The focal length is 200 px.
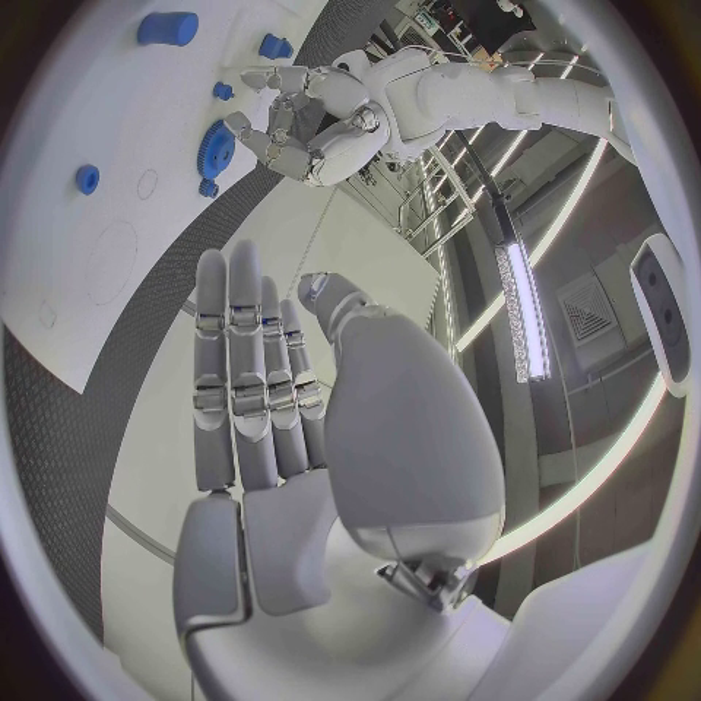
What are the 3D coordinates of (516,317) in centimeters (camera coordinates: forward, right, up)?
(48.8, 56.0, 8.1)

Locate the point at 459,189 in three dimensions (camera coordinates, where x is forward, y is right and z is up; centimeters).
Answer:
(99.9, 76.2, 84.2)

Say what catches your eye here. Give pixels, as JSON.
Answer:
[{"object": "gear", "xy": [221, 146]}]

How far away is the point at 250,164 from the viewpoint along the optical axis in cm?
26.3

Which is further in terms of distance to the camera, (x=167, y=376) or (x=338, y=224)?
(x=338, y=224)

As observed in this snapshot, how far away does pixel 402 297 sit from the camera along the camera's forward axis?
140.6cm

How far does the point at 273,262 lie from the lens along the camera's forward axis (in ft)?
3.423

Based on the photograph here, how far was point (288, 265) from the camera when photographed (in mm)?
1079

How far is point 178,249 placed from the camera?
0.197 m

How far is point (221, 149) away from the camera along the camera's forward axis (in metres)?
0.149

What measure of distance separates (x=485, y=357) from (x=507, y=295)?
2163 mm

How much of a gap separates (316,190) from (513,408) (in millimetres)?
2619

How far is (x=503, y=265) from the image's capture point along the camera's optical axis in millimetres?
528

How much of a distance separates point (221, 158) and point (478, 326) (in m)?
2.082

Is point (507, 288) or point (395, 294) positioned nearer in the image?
point (507, 288)

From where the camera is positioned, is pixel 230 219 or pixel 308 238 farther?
pixel 308 238

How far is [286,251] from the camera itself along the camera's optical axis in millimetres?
1064

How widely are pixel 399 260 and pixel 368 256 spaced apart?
258mm
